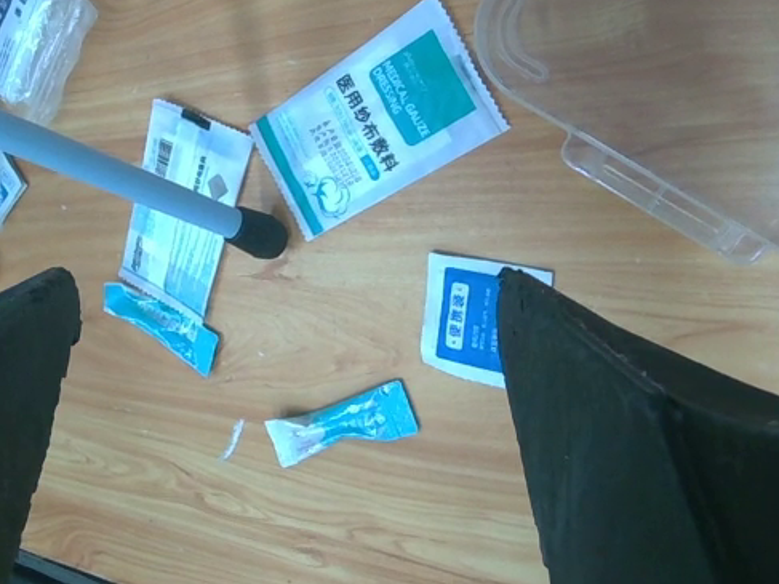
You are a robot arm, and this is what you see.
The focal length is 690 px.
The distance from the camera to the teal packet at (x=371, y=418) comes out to 30.4 cm.
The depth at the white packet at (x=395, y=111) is 27.8 cm.
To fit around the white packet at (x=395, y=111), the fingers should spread 5.8 cm.
